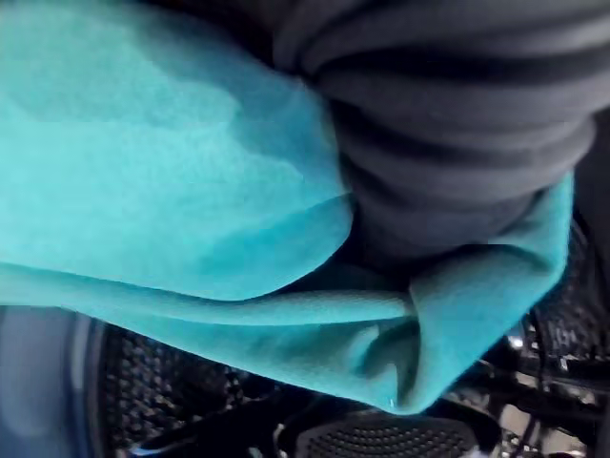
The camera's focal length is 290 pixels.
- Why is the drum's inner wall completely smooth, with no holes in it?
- The drum's inner wall isn't smooth; it is covered in small holes or dimples.
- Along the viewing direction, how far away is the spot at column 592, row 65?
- 1.6 in.
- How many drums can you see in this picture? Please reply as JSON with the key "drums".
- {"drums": 1}
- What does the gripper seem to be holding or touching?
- A teal cloth
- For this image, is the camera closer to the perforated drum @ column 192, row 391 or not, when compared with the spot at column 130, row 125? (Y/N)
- N.
